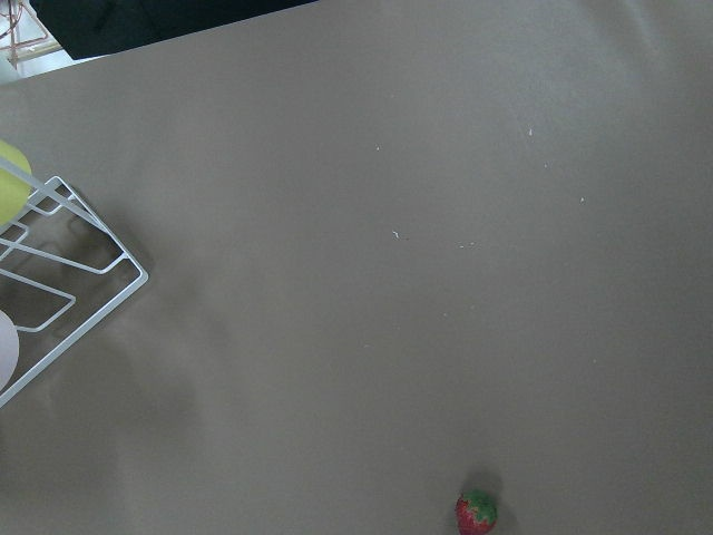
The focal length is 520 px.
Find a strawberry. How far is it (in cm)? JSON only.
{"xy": [476, 513], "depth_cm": 38.8}
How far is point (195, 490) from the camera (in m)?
0.420
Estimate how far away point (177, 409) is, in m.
0.436
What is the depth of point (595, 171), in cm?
48.4
